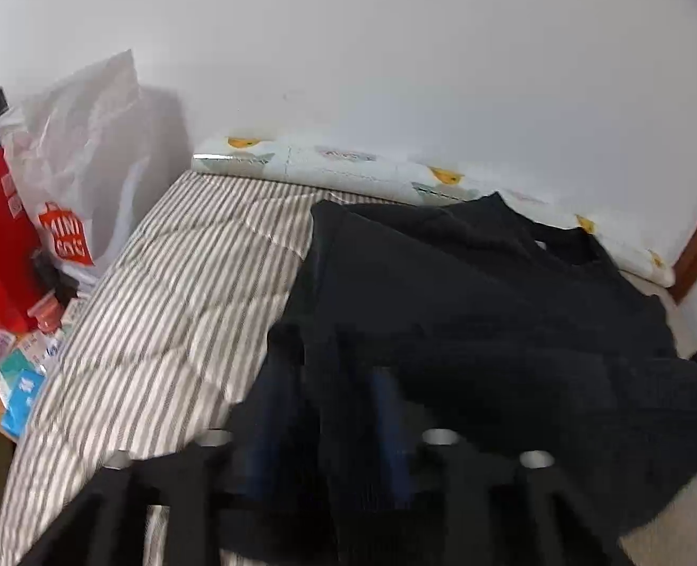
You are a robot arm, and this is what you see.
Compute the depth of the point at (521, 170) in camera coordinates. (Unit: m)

around 0.395 metres

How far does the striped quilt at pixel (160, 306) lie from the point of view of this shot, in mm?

around 218 millimetres

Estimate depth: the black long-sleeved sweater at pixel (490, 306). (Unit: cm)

around 24.6 centimetres

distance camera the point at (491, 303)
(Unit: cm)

around 25.0 centimetres

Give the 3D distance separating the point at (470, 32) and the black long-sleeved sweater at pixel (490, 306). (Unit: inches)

around 12.6 inches

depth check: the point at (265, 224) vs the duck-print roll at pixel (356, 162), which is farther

the duck-print roll at pixel (356, 162)

